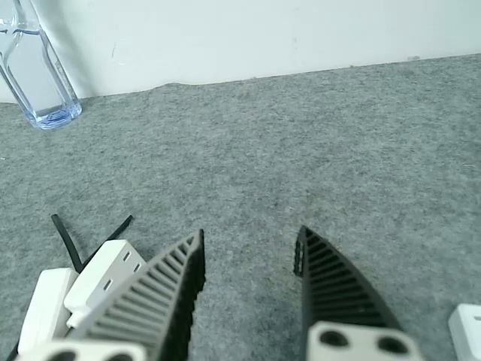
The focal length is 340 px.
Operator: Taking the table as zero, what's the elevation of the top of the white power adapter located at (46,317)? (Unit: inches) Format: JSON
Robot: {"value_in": 1.3}
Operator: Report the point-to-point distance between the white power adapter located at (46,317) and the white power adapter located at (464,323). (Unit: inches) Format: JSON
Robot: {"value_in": 8.7}
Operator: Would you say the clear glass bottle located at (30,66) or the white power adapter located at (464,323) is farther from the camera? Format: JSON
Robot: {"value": "clear glass bottle"}
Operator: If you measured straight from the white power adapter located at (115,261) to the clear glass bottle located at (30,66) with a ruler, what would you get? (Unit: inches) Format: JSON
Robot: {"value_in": 10.5}
